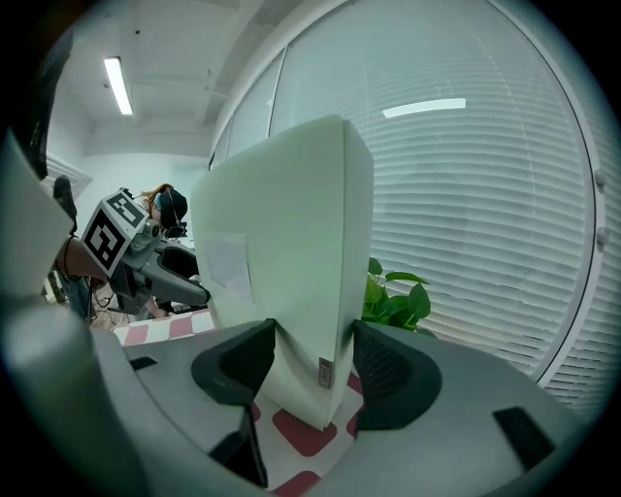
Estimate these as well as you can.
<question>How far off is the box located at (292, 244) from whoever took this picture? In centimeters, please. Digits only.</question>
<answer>8.2</answer>
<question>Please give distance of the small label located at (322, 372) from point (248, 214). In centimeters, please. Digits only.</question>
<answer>12.6</answer>
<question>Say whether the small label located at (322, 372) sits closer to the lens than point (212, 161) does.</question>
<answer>yes</answer>
